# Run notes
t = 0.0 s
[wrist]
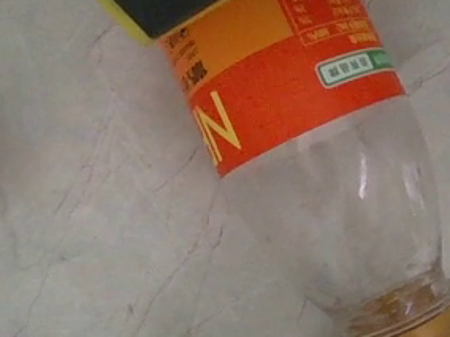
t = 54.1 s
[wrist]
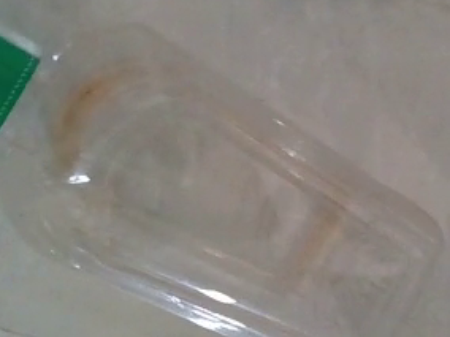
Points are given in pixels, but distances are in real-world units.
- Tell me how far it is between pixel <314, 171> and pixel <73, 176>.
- 78mm
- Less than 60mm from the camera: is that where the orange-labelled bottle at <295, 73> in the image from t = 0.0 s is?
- no
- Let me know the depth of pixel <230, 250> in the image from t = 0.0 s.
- 202mm
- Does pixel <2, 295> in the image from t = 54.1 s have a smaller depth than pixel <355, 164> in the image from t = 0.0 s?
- no
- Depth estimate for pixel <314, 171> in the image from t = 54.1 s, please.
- 212mm
